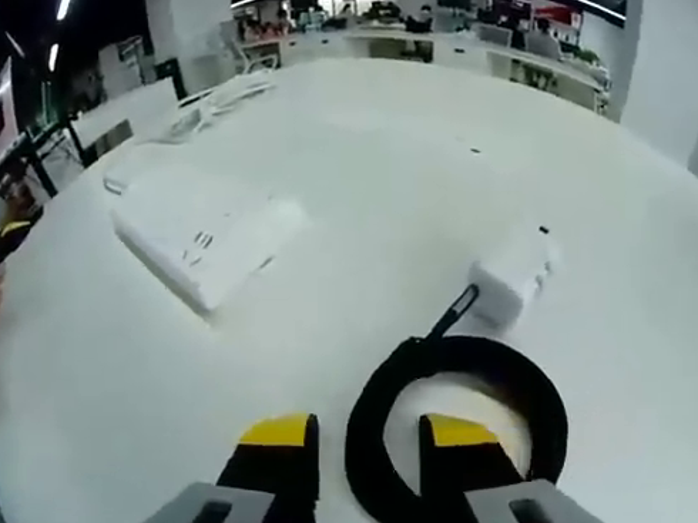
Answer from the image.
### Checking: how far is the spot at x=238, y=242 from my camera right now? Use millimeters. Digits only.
166

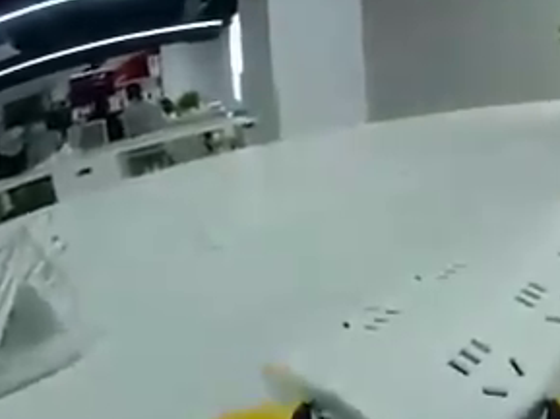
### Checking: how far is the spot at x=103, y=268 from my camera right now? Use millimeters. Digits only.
363

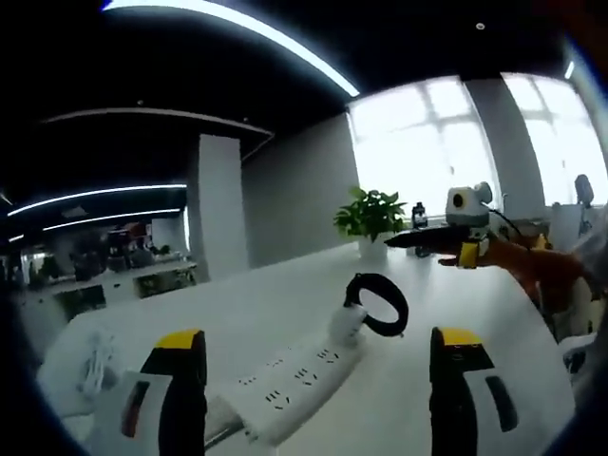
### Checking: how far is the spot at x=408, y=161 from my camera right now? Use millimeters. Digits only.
2040

